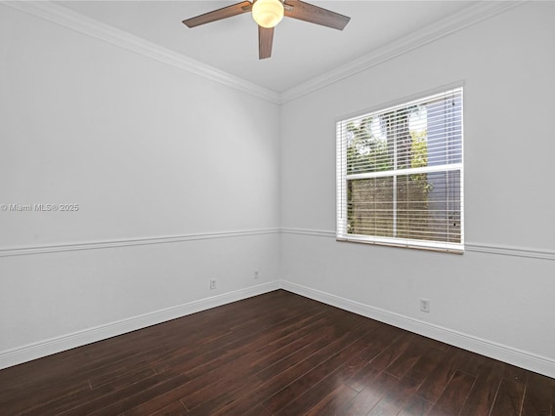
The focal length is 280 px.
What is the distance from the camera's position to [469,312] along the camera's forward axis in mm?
2473

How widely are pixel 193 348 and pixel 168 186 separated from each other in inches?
65.2

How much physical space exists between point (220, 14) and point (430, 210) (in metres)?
2.49

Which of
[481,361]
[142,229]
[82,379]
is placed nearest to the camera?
[82,379]

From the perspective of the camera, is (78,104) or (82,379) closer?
(82,379)

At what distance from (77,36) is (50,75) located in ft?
1.48

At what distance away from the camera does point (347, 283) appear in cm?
337

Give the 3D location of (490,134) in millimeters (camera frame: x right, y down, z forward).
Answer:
(1739, -606, 2370)

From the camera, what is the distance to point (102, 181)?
2549 mm

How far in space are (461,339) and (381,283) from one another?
81 cm

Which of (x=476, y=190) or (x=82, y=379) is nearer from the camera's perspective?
(x=82, y=379)

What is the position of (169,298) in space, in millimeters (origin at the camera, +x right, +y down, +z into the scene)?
(-1193, 992, 3004)

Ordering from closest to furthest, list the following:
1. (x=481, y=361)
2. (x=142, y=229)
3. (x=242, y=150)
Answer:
1. (x=481, y=361)
2. (x=142, y=229)
3. (x=242, y=150)

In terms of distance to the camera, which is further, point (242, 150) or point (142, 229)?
point (242, 150)

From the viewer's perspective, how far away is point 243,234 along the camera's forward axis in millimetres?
3725

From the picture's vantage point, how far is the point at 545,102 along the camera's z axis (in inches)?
83.8

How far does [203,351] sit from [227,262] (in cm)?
128

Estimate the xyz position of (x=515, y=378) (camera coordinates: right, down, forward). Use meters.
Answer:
(1.71, 1.23, 2.09)

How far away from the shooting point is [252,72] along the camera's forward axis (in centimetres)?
349

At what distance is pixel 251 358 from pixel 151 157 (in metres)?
2.18

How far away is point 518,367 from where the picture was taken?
222 cm

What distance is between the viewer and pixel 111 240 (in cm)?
261

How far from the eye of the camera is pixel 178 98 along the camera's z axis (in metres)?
3.09
